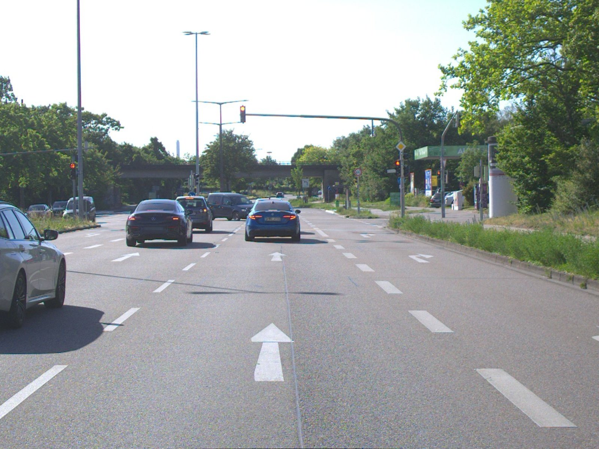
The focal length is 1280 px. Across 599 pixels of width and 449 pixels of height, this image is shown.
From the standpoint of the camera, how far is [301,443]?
7.98 metres

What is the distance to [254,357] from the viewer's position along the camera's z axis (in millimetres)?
12200

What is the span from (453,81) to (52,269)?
37250 mm

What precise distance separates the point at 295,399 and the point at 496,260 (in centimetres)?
2217

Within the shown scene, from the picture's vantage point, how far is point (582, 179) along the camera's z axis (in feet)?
153

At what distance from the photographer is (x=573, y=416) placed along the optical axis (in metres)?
9.18

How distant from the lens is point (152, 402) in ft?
31.1

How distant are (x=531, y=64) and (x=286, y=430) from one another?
4479 cm

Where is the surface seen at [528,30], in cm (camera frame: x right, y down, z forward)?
(822, -691, 4610)

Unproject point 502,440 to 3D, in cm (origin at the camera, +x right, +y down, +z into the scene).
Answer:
(130, 137, 818)

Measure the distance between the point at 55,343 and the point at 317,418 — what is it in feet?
16.6

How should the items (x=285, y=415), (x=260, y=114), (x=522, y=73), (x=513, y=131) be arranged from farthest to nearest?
1. (x=260, y=114)
2. (x=513, y=131)
3. (x=522, y=73)
4. (x=285, y=415)

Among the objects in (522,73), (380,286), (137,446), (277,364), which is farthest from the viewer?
(522,73)

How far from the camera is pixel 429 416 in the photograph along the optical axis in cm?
896

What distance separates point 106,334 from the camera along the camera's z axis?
1396 centimetres

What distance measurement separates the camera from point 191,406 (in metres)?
9.26

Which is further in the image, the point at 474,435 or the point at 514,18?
the point at 514,18

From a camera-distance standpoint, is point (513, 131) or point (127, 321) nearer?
point (127, 321)

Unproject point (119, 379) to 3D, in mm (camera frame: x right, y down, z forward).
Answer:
(-1484, 1272, 10578)

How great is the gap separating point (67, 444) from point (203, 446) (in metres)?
0.83

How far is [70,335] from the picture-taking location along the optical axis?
45.7 feet

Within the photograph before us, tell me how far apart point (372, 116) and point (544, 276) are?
3927 centimetres

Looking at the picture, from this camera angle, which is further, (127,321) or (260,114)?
(260,114)
